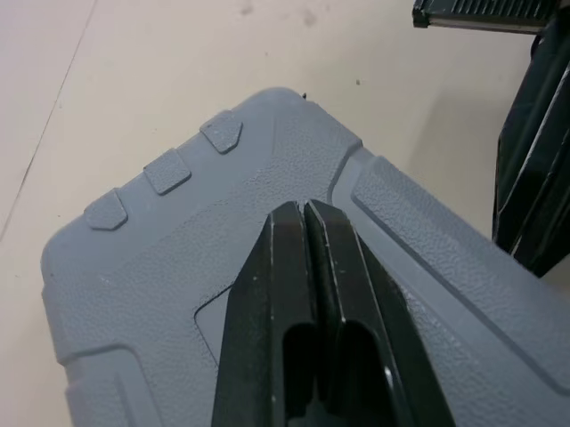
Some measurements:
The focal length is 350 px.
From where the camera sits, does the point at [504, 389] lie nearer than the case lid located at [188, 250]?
Yep.
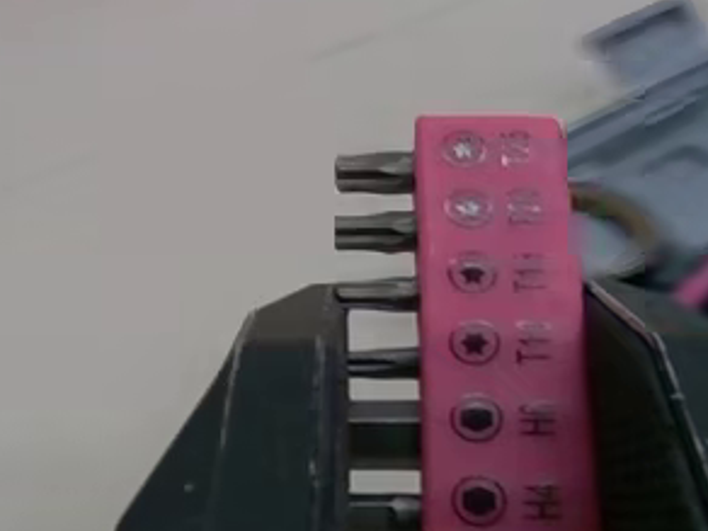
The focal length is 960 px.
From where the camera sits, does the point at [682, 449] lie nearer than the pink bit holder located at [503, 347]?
Yep.
